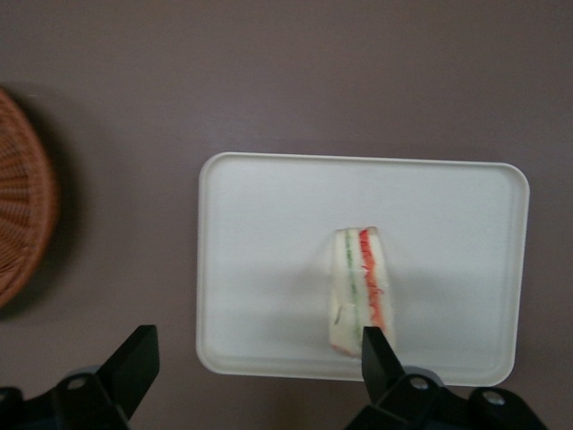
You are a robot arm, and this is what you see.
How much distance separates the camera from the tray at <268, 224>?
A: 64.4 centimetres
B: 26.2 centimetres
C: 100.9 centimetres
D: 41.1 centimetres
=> D
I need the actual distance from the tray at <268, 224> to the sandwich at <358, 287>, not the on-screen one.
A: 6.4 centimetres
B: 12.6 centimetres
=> B
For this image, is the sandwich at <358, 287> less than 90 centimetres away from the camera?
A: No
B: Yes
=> B
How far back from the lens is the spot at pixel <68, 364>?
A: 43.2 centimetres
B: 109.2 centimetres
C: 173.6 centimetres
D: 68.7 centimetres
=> A
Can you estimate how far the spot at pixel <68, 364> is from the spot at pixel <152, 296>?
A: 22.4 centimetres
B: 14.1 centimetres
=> B
